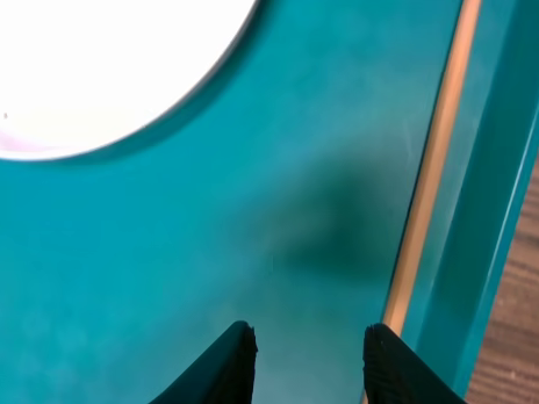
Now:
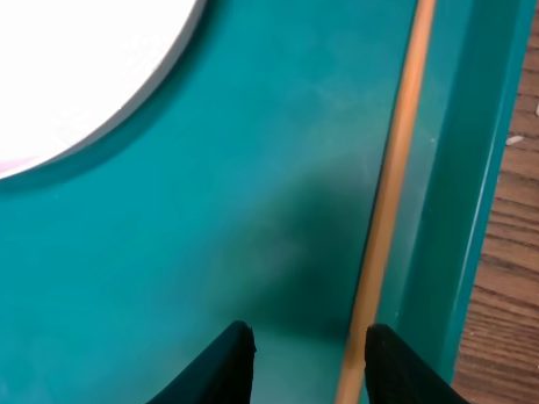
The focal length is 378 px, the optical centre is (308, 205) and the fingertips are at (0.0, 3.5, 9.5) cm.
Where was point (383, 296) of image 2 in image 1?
[422, 265]
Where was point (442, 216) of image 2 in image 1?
[480, 194]
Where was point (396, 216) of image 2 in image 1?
[437, 192]
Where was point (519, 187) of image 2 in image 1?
out of view
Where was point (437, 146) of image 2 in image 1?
[478, 129]
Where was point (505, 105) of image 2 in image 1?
out of view
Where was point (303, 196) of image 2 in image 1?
[340, 168]
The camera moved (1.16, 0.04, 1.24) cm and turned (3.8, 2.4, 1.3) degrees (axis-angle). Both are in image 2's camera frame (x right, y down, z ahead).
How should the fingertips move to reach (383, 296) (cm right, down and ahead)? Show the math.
In image 1: (422, 265)
Lens distortion: small
Without the rotation = (422, 265) rotated by (-3.8, -2.4, -1.3) degrees = (408, 288)
Disparity in x = 408 - 383 = 25 px
Pixels from centre = 408 - 308 = 100 px
Depth = (focal length * move right - pixels from centre * move ahead) / disparity = (378 * 1.16 - 100 * 1.24) / 25 = (438.48 - 124) / 25 = 314.48 / 25 = 12.6 cm
Right of the camera = (x - centre x) * depth / focal length = (383 - 308) * 12.6 / 378 = 2.5 cm
Down from the camera = (y - centre y) * depth / focal length = (296 - 205) * 12.6 / 378 = 3.0 cm
Offset = (right, down, depth) - fingertips = (2.5, 3.0, 12.6) - (0.0, 3.5, 9.5) = (2.5, -0.5, 3.1) cm
Would closing now pinch that exact spot? no
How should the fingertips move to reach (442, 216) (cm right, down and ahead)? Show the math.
In image 1: (480, 194)
Lens distortion: small
Without the rotation = (480, 194) rotated by (-3.8, -2.4, -1.3) degrees = (461, 215)
Disparity in x = 461 - 442 = 19 px
Pixels from centre = 461 - 308 = 153 px
Depth = (focal length * move right - pixels from centre * move ahead) / disparity = (378 * 1.16 - 153 * 1.24) / 19 = (438.48 - 189.72) / 19 = 248.76 / 19 = 13.1 cm
Right of the camera = (x - centre x) * depth / focal length = (442 - 308) * 13.1 / 378 = 4.6 cm
Down from the camera = (y - centre y) * depth / focal length = (216 - 205) * 13.1 / 378 = 0.4 cm
Offset = (right, down, depth) - fingertips = (4.6, 0.4, 13.1) - (0.0, 3.5, 9.5) = (4.6, -3.1, 3.6) cm
Would closing now pinch that exact spot? no
